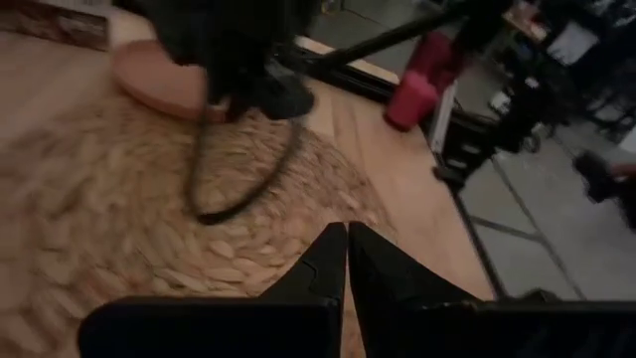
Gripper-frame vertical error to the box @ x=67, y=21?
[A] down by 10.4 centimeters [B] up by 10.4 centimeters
[B]
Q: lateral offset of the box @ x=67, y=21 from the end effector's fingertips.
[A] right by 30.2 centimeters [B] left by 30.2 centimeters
[B]
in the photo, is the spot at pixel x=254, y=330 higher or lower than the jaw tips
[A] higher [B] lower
[B]
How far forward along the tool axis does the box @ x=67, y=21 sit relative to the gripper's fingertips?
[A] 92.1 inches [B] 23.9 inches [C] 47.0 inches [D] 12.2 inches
[D]
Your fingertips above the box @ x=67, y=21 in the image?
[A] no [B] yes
[A]
